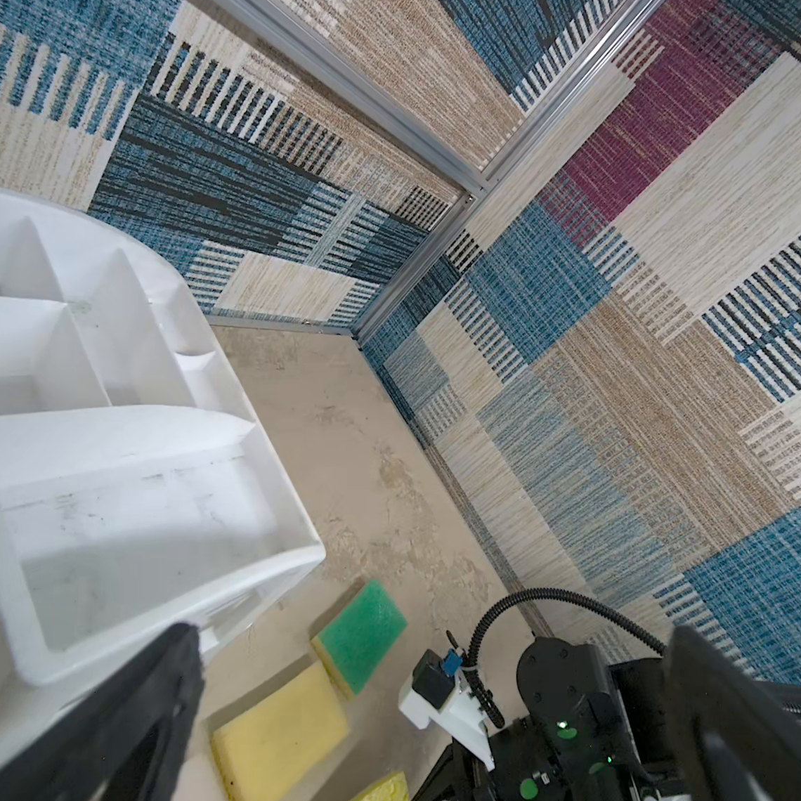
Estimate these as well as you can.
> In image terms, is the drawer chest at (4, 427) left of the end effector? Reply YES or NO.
YES
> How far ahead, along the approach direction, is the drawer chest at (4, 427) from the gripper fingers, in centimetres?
9.0 cm
